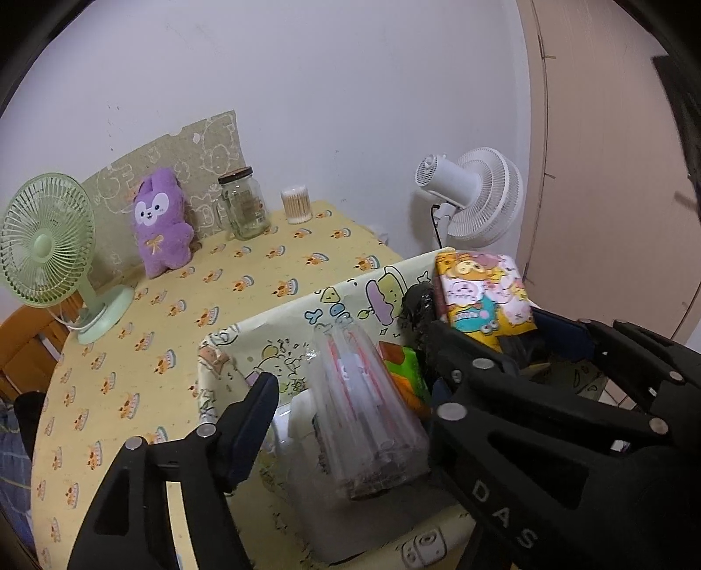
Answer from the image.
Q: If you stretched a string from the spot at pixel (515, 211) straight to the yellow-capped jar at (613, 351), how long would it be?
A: Can't see any yellow-capped jar
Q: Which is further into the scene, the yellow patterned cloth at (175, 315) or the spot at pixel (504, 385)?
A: The yellow patterned cloth at (175, 315)
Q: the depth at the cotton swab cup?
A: 50.8 cm
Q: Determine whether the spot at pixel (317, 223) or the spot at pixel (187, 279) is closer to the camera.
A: The spot at pixel (187, 279)
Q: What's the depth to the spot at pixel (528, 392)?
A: 5.9 cm
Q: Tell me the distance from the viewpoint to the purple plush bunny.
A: 41.3 cm
